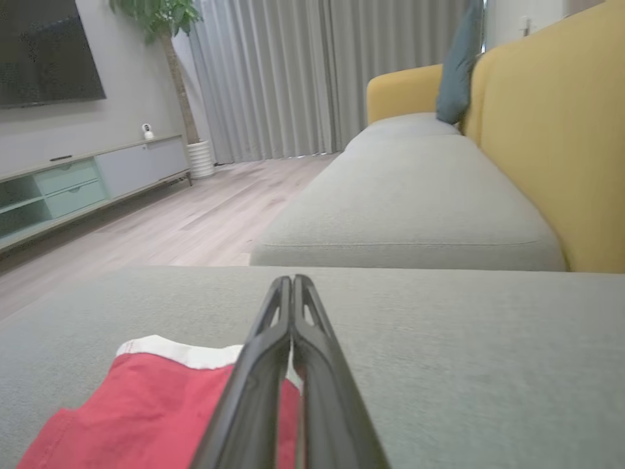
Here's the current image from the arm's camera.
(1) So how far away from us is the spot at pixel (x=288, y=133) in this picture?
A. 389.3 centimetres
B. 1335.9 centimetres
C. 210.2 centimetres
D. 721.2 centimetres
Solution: A
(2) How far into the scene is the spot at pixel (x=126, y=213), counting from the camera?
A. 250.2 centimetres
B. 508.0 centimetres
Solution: A
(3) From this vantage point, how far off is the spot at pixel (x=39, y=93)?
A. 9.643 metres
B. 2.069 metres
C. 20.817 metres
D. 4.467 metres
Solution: B
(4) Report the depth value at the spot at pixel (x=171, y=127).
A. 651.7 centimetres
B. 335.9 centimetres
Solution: B
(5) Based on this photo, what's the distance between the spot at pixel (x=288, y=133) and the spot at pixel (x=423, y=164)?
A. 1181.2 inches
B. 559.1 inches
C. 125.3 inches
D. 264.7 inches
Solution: C
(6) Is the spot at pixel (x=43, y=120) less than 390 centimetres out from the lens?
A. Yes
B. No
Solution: A
